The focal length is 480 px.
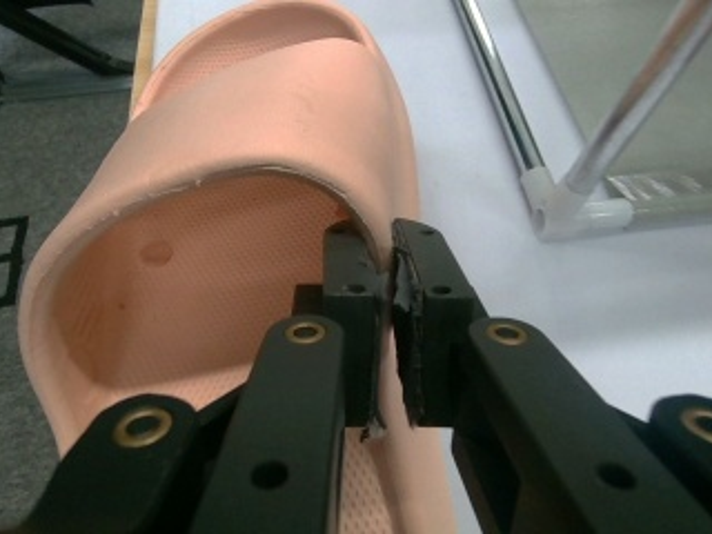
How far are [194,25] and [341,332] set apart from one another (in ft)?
0.76

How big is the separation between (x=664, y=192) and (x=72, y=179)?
1104mm

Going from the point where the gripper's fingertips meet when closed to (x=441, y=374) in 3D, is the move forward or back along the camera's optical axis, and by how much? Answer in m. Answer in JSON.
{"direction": "back", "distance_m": 0.031}

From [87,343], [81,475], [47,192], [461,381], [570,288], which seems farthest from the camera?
[47,192]

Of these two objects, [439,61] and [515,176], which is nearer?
[515,176]

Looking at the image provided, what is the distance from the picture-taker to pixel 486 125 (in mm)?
217

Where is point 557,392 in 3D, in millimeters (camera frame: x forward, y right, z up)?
(62, 26, -16)

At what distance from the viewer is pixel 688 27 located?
11.4 centimetres

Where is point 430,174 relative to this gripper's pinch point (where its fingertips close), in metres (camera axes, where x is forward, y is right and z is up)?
(0.089, 0.024, 0.046)

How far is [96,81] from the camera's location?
3.755 ft

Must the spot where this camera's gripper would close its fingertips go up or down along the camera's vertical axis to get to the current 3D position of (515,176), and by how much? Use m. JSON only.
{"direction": "up", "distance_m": 0.045}

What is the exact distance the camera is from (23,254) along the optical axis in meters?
0.92

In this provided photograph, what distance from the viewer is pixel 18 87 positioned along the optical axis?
1.13 m

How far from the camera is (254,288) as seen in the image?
0.533ft

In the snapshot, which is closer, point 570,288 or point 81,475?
point 81,475

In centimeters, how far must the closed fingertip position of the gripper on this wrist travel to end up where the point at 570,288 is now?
9.7

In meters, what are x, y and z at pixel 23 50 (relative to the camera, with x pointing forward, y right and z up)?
(1.192, -0.838, 0.547)

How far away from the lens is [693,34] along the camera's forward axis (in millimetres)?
115

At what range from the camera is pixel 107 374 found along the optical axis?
132mm

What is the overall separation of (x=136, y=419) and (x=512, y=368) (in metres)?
0.05

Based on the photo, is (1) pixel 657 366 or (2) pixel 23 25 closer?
(1) pixel 657 366

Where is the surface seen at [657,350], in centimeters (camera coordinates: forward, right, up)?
(16.8, 10.5, -2.9)

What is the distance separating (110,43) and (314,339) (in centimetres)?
141.3

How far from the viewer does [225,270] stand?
16.2cm

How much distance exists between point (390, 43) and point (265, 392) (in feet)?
0.73

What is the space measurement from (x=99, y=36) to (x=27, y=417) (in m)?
0.95

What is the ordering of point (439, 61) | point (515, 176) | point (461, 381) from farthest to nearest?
point (439, 61) > point (515, 176) > point (461, 381)
